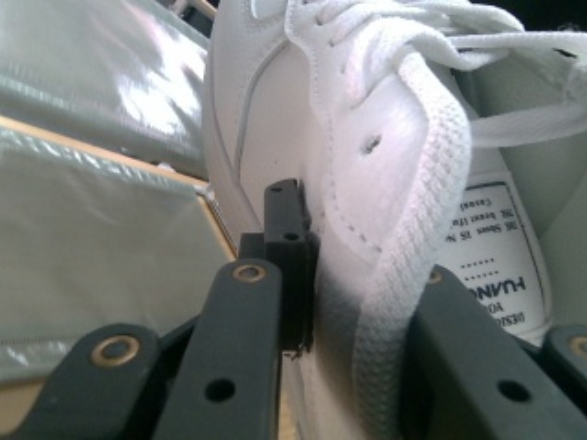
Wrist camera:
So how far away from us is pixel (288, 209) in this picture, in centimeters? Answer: 9.8
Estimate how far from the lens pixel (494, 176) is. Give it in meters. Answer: 0.137
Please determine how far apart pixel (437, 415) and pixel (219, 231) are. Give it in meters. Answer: 0.511
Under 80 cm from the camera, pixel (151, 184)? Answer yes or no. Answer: Yes
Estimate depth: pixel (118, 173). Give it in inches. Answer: 18.7
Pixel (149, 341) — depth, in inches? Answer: 2.4
